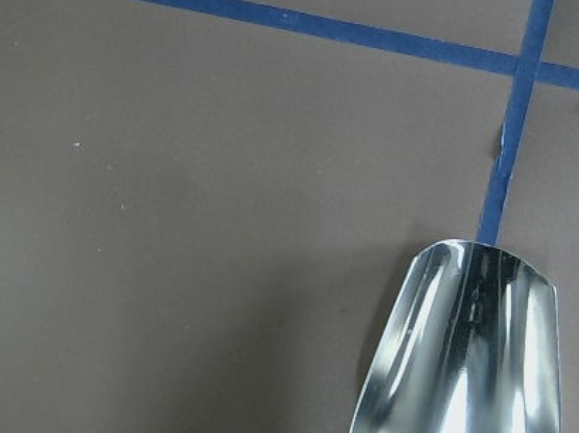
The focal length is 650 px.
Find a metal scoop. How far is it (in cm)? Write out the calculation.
Location: (455, 432)
Edges: (357, 408), (558, 415)
Size in the image = √((558 − 357)² + (415 − 408)²) = 201 px
True size ≈ 9.5 cm
Distance = focal length × true size / size in the image = 650 × 9.5 / 201 = 30.7 cm
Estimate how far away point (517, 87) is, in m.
0.325
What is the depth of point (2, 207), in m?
0.342
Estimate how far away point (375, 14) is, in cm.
32.6
